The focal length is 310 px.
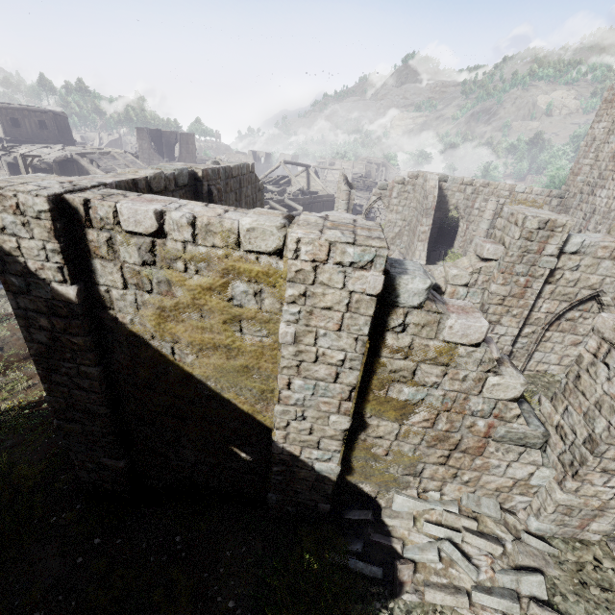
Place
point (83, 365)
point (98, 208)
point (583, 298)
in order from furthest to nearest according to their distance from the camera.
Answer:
point (583, 298)
point (83, 365)
point (98, 208)

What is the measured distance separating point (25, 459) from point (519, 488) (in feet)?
41.4

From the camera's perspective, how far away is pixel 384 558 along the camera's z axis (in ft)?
19.6

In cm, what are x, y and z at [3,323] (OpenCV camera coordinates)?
(-1409, 73, 1424)

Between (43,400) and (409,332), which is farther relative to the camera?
(43,400)

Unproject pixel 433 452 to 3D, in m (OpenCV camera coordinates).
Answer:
(2.44, 2.80, 5.95)

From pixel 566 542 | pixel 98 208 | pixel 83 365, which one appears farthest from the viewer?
pixel 566 542

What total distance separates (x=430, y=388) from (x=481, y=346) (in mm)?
1096

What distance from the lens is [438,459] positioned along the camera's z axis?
6031mm

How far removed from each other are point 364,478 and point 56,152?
35.4 metres

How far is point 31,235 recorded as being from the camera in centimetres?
454

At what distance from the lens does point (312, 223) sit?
14.6ft

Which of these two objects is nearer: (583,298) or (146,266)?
(146,266)

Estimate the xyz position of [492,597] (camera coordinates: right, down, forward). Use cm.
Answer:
(315, 493, 523)

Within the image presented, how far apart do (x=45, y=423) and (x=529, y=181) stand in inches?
3382

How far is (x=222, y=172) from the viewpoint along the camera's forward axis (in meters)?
10.6

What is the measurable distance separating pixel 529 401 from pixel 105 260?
39.1 feet

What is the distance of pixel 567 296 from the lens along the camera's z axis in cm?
928

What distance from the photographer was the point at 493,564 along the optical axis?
18.4 ft

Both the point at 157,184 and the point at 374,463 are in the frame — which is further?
the point at 157,184

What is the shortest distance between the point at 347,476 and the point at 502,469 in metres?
3.01

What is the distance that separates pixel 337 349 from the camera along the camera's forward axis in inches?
184

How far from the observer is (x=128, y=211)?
14.4 ft
